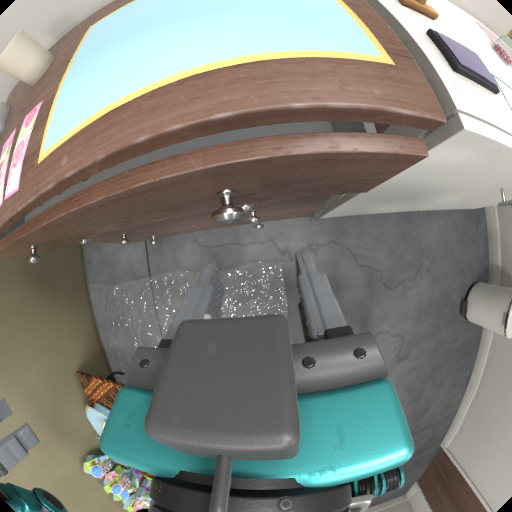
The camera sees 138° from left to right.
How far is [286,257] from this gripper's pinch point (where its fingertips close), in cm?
71.8

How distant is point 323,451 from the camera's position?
0.113 ft

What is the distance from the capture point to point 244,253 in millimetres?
879

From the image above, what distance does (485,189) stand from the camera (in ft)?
0.92

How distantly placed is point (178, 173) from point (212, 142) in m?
0.14

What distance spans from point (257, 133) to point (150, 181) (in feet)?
0.54

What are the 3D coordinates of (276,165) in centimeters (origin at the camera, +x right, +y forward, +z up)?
(1.6, 15.1, 6.9)

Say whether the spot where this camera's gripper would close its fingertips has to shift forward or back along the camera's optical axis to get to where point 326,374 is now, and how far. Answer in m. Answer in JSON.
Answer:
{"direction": "back", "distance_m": 0.102}

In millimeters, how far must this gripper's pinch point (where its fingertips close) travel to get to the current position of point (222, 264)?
745

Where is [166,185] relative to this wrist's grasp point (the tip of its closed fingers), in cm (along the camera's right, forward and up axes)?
(-7.5, 0.0, 7.1)

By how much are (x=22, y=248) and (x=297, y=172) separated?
0.49 m

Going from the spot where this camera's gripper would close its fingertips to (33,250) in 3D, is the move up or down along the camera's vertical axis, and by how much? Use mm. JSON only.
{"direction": "up", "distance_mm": 24}

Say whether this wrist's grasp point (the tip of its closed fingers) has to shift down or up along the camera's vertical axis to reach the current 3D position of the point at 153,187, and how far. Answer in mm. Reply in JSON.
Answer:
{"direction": "up", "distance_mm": 70}

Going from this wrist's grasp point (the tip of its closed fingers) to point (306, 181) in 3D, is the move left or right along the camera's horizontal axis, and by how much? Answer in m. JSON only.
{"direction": "right", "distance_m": 0.049}

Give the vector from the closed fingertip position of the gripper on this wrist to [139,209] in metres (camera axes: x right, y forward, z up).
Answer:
(-0.134, 0.054, 0.066)

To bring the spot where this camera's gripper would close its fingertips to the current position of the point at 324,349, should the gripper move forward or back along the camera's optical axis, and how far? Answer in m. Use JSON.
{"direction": "back", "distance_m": 0.093}

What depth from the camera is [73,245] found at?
88.2 centimetres

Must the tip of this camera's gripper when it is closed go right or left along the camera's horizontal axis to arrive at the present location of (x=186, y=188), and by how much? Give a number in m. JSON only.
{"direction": "left", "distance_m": 0.063}

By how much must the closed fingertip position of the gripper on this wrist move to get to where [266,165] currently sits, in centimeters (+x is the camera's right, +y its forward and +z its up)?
(0.6, -0.9, 8.1)

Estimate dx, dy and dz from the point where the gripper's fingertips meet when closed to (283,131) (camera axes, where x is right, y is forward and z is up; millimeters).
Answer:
(34, 83, 175)
